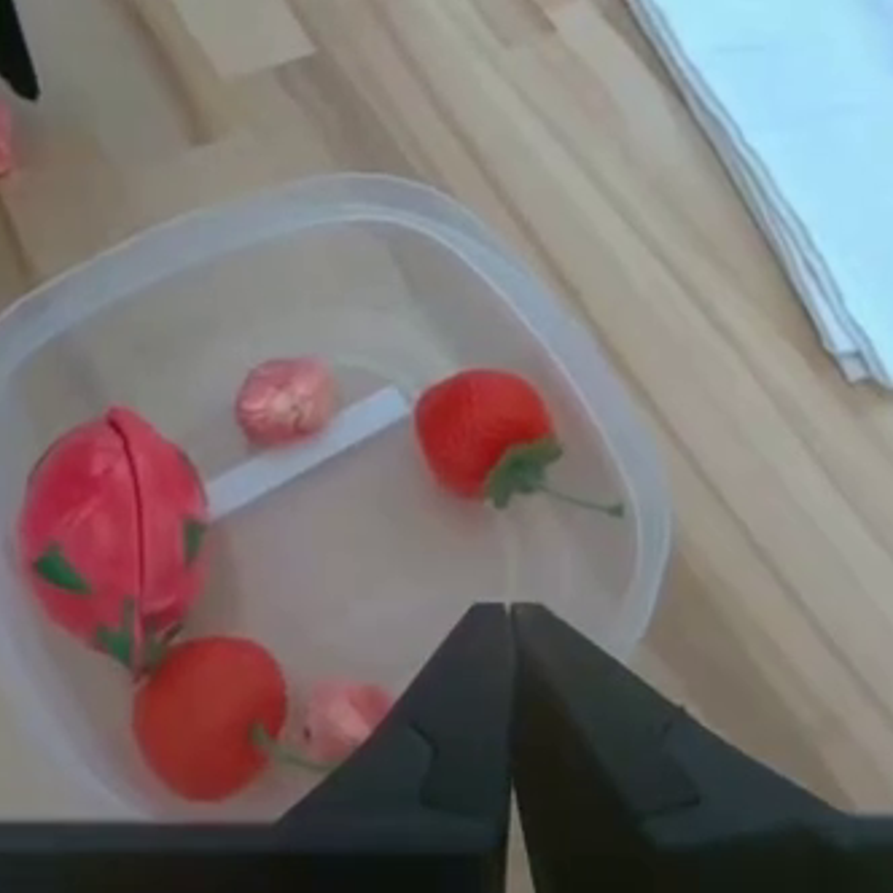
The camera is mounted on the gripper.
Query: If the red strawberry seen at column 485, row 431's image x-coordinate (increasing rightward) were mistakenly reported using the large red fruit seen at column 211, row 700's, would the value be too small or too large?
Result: too small
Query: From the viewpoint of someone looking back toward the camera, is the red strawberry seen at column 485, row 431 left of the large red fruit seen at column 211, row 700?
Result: yes
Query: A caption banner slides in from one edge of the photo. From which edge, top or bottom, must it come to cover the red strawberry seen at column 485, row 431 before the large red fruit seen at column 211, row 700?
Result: top
